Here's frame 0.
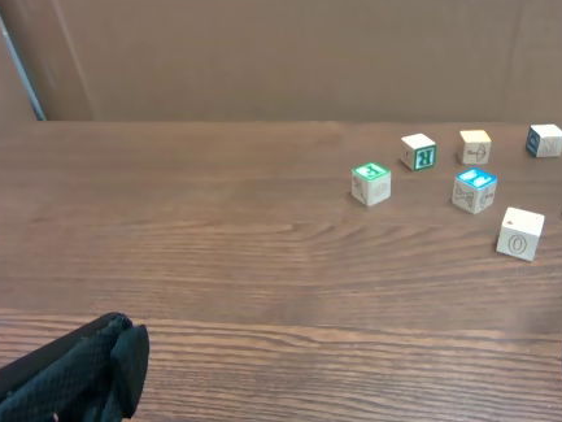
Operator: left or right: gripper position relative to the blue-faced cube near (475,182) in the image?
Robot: left
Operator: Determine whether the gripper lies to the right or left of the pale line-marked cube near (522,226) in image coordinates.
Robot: left
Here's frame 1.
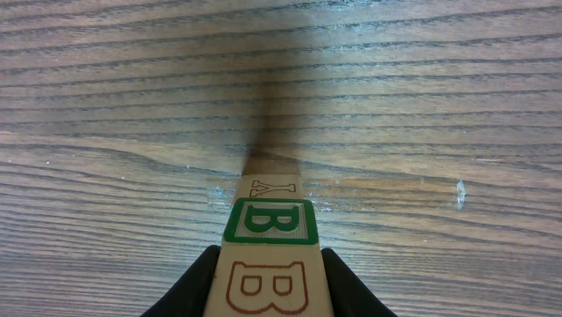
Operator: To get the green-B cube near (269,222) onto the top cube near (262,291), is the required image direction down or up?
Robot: down
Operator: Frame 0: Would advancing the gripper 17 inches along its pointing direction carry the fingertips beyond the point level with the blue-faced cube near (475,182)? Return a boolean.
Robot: true
